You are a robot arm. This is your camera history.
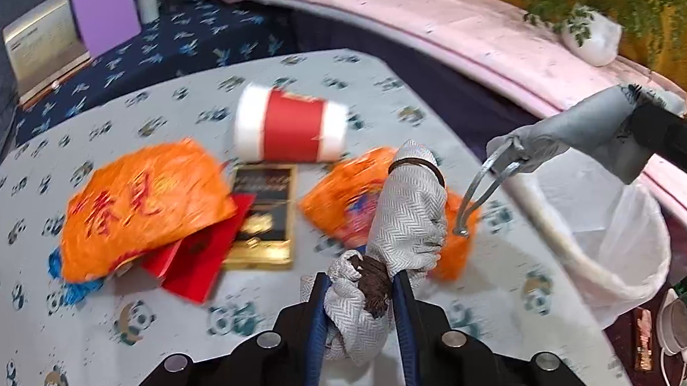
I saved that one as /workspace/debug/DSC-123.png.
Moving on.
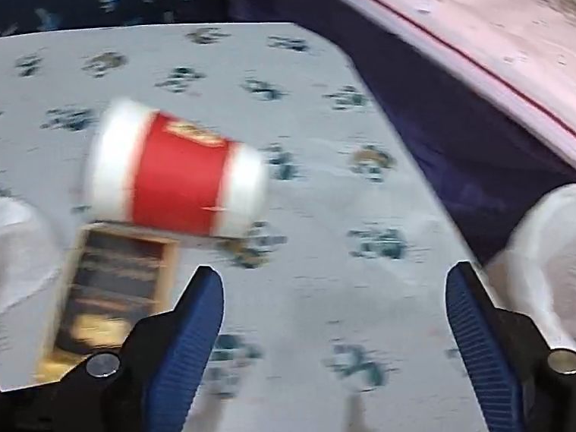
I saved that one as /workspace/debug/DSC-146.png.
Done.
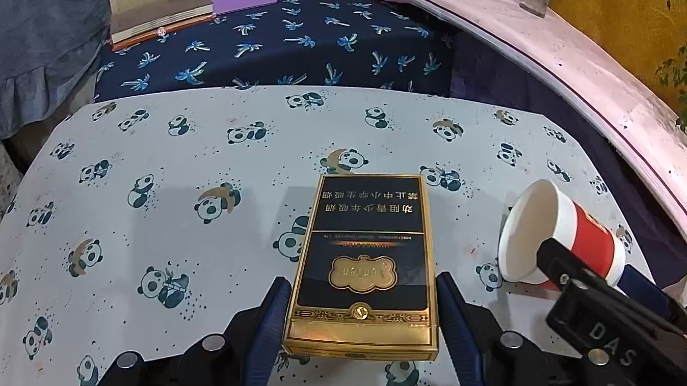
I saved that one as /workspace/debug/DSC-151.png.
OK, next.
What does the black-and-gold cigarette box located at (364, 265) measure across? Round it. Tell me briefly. Close to 5 centimeters.
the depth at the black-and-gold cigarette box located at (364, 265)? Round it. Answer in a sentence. Its depth is about 12 centimeters.
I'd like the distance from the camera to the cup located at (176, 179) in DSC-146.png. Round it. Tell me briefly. About 22 centimeters.
